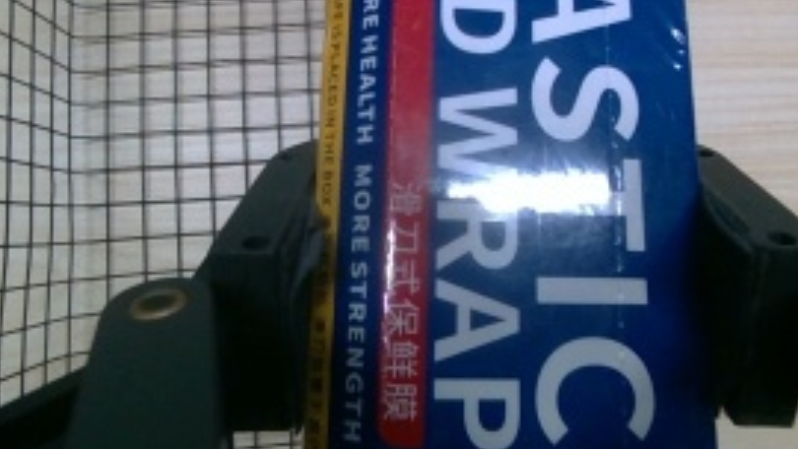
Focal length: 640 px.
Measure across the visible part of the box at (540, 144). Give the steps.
Actual size: about 5.0 cm
Opposite edges: (323, 144), (693, 144)
Apparent size = 693 - 323 = 370 px
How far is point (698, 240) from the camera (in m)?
0.084
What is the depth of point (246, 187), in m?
0.246
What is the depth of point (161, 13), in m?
0.252
